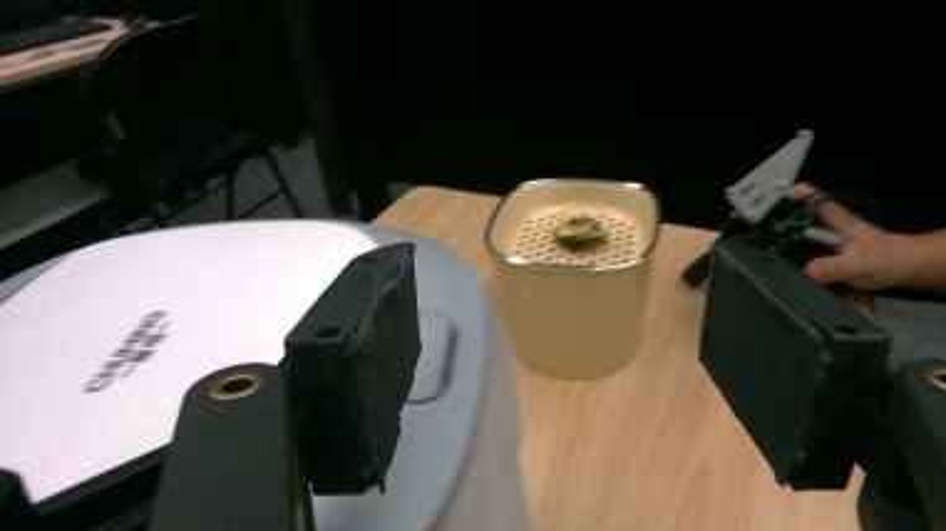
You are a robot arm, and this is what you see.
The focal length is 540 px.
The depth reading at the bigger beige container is 42 cm.
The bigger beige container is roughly 12 cm across.
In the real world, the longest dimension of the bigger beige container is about 19 cm.
